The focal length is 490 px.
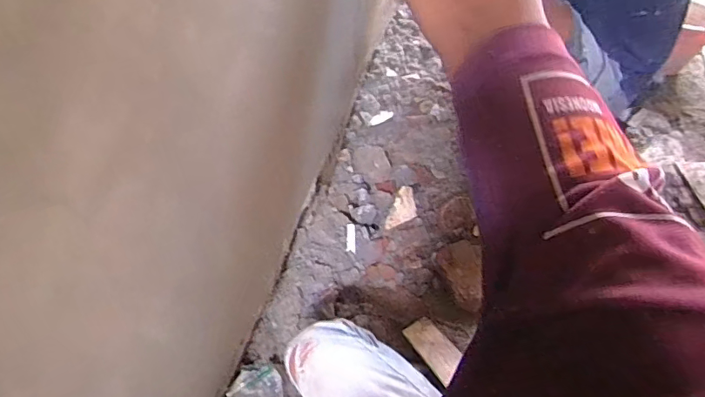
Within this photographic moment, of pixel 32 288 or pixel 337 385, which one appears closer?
pixel 32 288

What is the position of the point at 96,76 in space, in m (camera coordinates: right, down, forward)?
(-0.175, -0.083, 0.335)

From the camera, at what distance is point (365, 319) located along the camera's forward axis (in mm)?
1036

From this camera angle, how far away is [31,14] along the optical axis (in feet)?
0.90

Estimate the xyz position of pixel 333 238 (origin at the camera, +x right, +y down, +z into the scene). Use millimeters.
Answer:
(-42, 89, 1108)

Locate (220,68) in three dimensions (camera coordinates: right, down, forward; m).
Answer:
(-0.136, -0.135, 0.508)

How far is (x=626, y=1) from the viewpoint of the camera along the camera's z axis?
3.281 ft

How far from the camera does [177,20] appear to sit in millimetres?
412

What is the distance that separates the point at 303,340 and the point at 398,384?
16.7cm

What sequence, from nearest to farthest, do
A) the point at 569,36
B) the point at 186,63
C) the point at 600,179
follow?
the point at 600,179 < the point at 186,63 < the point at 569,36

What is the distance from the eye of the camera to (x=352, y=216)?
118.2 centimetres

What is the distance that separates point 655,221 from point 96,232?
37.1 cm

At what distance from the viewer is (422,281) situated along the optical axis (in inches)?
42.36

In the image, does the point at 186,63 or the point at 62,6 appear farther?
the point at 186,63

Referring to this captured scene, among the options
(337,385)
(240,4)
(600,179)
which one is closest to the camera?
(600,179)

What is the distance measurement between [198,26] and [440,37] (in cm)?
24.9

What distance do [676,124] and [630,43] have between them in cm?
52.1

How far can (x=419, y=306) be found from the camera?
40.97 inches

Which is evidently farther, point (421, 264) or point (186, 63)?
point (421, 264)

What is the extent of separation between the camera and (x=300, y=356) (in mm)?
763

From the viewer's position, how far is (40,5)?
27.8 centimetres

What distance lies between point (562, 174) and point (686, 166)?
1399 millimetres
